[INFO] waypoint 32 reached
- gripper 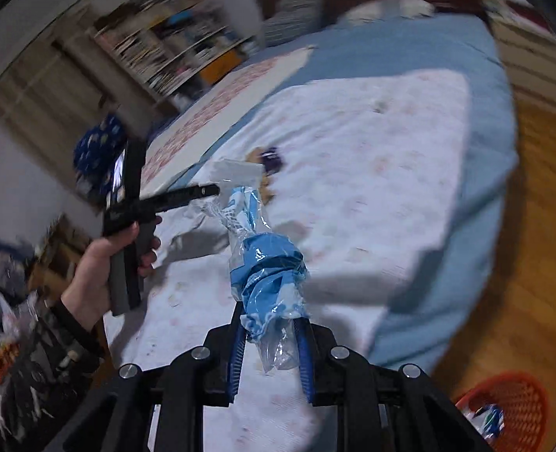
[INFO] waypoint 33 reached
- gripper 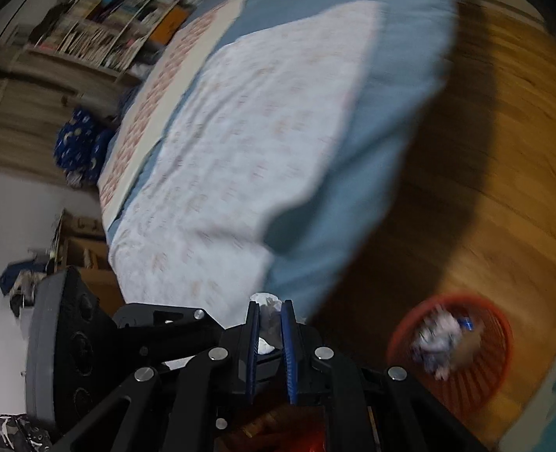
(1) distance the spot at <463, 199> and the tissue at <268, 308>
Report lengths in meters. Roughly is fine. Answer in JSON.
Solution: {"answer_m": 0.70}
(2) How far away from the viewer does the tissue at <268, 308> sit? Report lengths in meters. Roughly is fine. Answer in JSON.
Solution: {"answer_m": 0.13}
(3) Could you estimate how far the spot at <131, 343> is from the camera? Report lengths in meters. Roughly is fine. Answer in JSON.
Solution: {"answer_m": 0.13}
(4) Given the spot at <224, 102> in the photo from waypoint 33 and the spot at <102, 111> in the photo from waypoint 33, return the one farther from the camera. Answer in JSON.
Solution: {"answer": "spot at <102, 111> in the photo from waypoint 33"}
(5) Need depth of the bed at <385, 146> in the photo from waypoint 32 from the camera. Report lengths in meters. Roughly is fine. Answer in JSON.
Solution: {"answer_m": 0.30}
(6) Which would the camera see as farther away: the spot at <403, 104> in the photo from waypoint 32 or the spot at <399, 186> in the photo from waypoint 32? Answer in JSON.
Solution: {"answer": "spot at <403, 104> in the photo from waypoint 32"}
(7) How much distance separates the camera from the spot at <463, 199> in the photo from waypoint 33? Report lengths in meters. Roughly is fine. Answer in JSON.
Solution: {"answer_m": 0.54}
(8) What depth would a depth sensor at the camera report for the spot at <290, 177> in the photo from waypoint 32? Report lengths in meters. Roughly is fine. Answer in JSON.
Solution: {"answer_m": 0.38}
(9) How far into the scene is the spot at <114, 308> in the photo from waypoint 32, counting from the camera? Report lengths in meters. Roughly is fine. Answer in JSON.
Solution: {"answer_m": 0.26}
